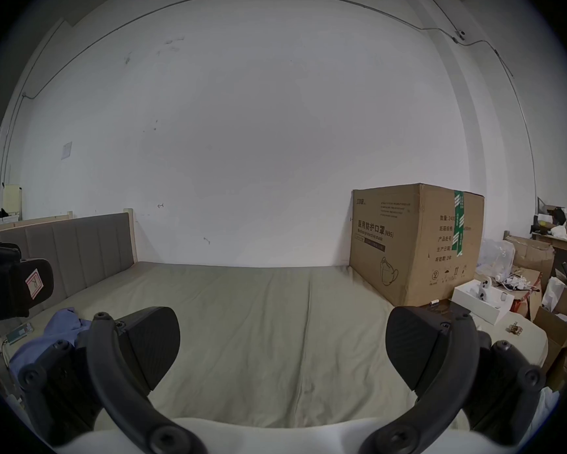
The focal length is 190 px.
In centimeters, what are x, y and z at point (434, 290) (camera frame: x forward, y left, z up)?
(59.1, -64.0, -27.1)

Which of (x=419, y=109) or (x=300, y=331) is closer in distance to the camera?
(x=300, y=331)

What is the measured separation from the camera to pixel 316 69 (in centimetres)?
98.7

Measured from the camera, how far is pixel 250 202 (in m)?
1.097

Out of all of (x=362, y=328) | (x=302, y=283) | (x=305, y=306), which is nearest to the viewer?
(x=362, y=328)

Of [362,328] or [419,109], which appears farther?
[419,109]

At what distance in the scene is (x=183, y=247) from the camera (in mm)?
1101

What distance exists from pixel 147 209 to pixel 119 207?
288 mm

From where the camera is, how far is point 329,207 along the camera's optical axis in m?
1.139

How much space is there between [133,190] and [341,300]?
144.2 centimetres

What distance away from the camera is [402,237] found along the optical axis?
649 millimetres

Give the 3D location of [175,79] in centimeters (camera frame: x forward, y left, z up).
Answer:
(92.0, 78.8, 107.2)

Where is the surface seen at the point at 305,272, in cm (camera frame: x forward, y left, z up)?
(105.1, -12.6, -26.4)

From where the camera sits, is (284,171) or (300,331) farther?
(284,171)

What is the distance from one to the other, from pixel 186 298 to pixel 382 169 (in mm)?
1364

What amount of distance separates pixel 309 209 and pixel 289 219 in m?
0.137

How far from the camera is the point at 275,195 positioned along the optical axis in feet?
3.621

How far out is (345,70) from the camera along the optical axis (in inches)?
39.08

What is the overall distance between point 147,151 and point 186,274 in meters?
0.877

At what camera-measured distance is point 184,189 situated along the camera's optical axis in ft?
3.450

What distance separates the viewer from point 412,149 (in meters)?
1.112

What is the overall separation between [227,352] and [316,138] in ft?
3.823

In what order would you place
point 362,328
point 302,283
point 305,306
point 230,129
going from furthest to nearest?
point 230,129, point 302,283, point 305,306, point 362,328
